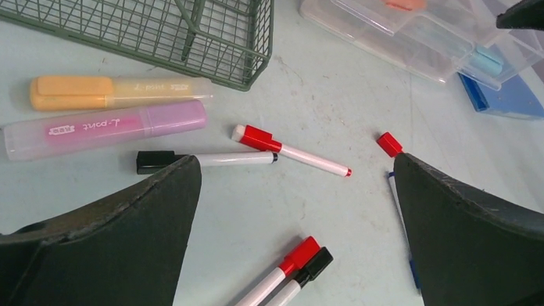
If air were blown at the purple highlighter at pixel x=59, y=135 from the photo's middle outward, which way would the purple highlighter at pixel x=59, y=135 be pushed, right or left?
Left

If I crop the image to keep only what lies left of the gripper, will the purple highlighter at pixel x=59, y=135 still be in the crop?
Yes

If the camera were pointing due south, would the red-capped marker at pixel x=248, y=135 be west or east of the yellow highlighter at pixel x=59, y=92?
West

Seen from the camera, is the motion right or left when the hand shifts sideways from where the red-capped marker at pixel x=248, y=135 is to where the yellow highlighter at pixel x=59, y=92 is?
Left

